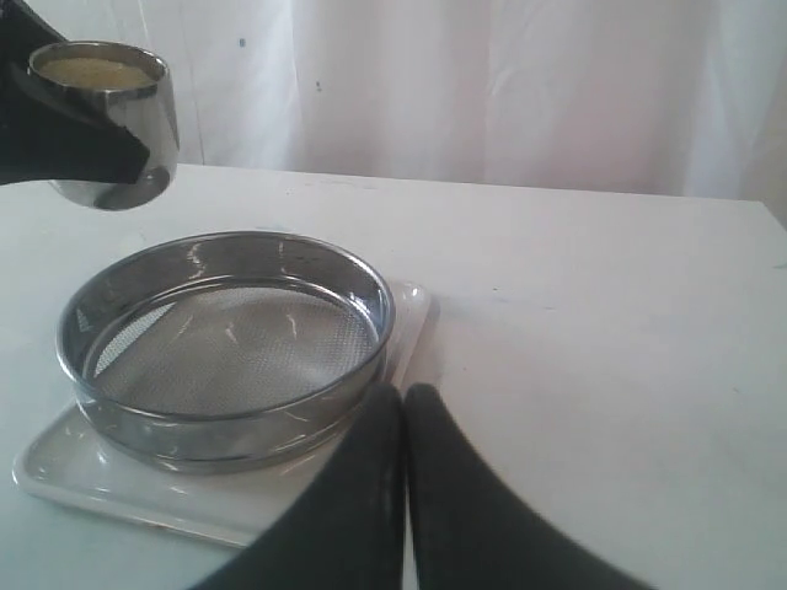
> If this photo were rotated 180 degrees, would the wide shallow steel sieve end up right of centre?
yes
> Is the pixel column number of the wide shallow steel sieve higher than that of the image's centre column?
no
